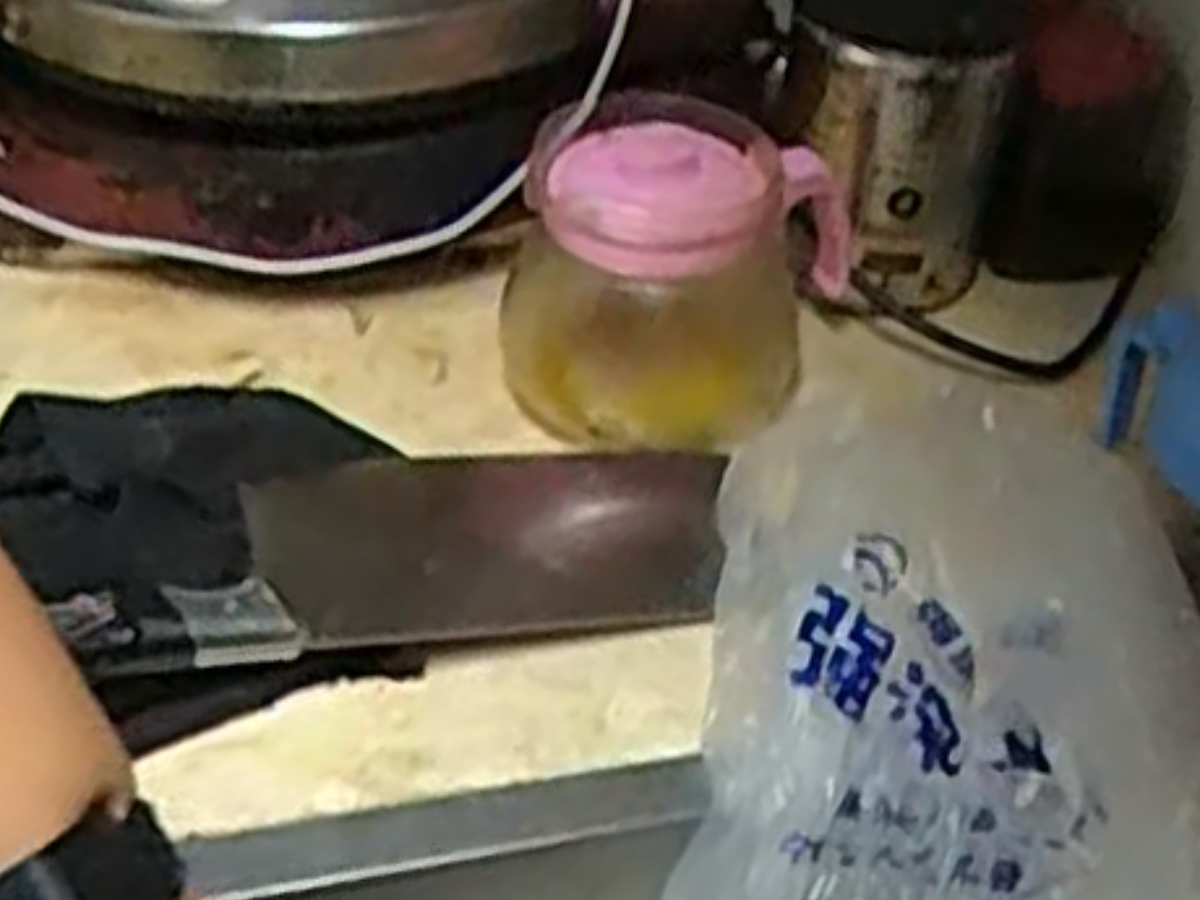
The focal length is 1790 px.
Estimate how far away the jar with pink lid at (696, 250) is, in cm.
69.5
